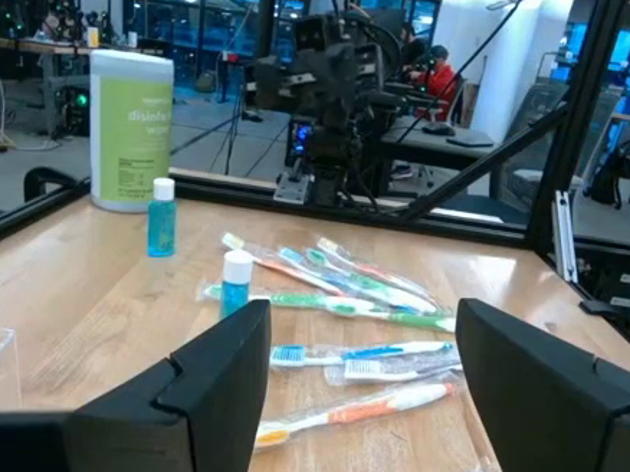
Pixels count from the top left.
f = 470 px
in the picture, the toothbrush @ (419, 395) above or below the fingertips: Below.
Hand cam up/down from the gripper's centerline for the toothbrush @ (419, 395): Down.
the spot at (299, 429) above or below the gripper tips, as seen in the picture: Below.
